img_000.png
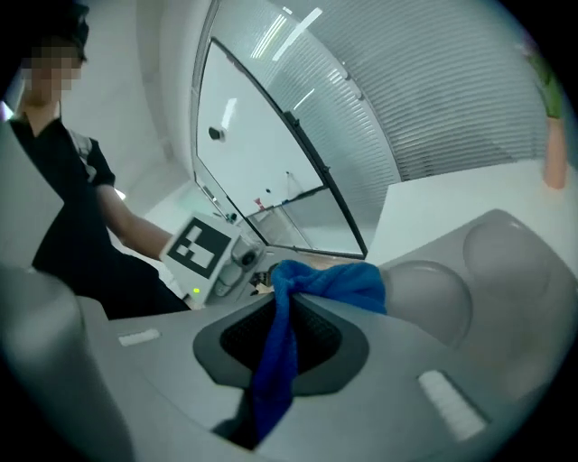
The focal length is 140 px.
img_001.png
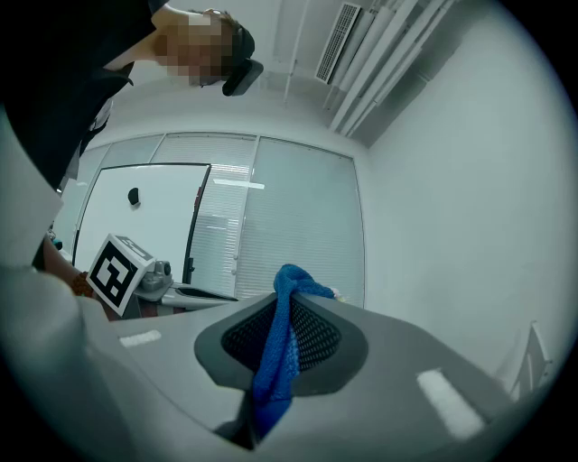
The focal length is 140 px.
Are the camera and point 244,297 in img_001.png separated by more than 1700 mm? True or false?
False
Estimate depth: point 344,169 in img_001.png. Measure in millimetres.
That's 1245 mm.
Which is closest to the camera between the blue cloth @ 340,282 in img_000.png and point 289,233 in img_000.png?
Pretty sure it's the blue cloth @ 340,282 in img_000.png.
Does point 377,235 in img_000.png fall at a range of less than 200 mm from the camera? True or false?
False
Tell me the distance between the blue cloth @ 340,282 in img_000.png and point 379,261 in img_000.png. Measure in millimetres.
Estimated: 168 mm.
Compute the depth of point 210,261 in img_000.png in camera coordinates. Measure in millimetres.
Estimated at 125 mm.
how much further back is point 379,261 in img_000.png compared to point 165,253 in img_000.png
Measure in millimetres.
Approximately 109 mm.
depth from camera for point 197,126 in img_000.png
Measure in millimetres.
791 mm or so.
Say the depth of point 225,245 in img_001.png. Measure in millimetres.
That's 900 mm.
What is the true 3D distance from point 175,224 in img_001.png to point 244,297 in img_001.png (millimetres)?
Best guess: 628 mm.
